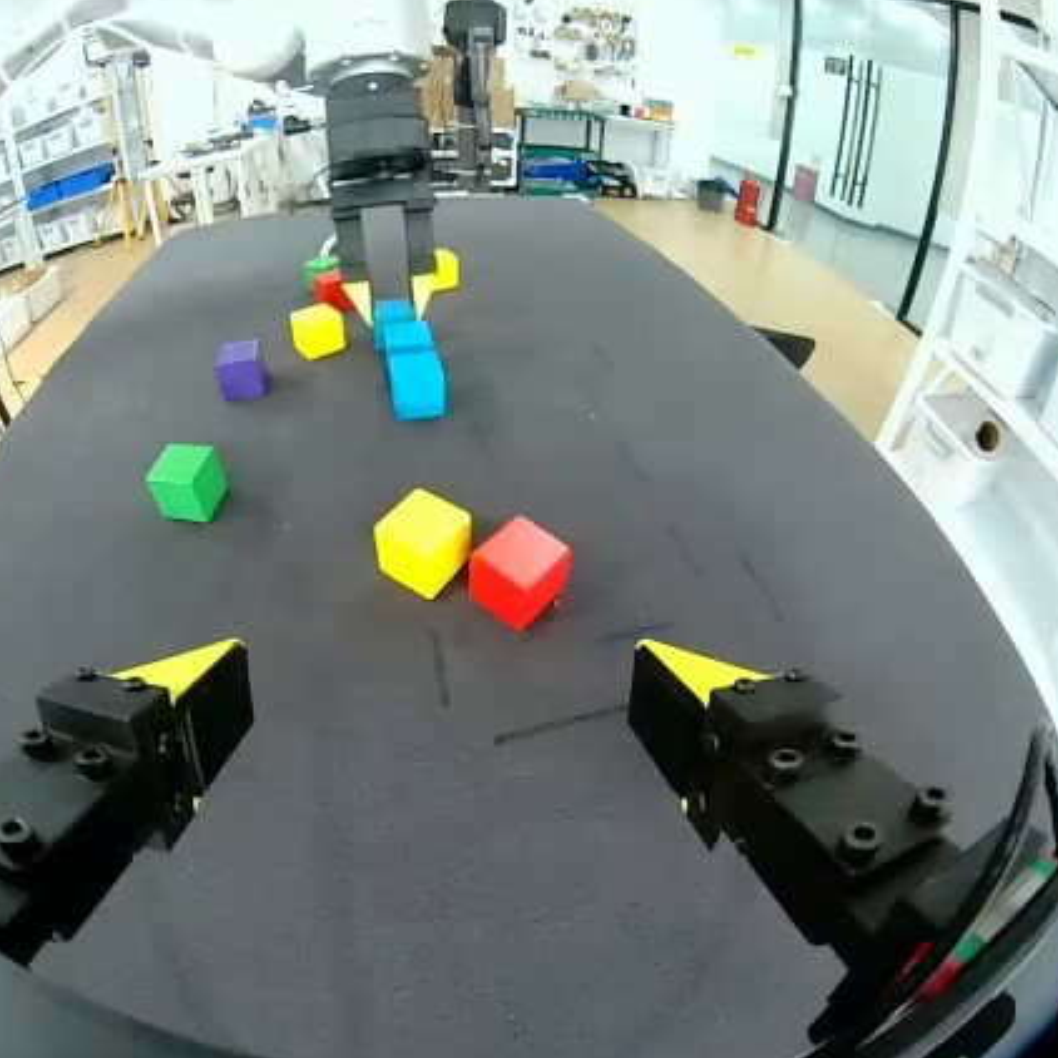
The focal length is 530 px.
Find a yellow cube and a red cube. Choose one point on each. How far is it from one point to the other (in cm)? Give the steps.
Yellow cube: at (422, 540), depth ≈ 21.5 cm
Red cube: at (520, 570), depth ≈ 20.3 cm
Difference in the image plane ≈ 4.0 cm
Depth difference = 21.5 − 20.3 = 1.2 cm
Total distance = √(difference in the image plane² + depth difference²) = √(4.0² + 1.2²) = 4.2 cm
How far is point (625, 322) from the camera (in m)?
0.439
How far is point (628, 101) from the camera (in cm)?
400.0
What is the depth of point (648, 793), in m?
0.159
